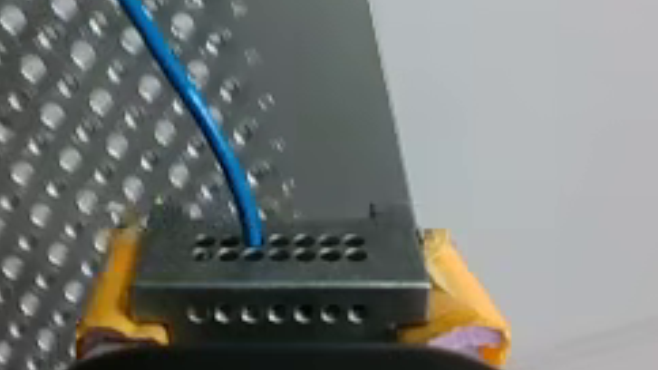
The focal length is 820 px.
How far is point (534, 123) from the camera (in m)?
0.35
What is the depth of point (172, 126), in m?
0.33
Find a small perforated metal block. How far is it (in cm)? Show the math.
Location: (330, 287)
Opposite edges: (137, 274), (425, 277)
Size in pixels = sqrt((425 - 137)**2 + (277 - 274)**2) = 288 px
Real size ~ 4.0 cm
Distance = focal length * real size / size in pixels = 820 * 4.0 / 288 = 11.4 cm
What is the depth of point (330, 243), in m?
0.12
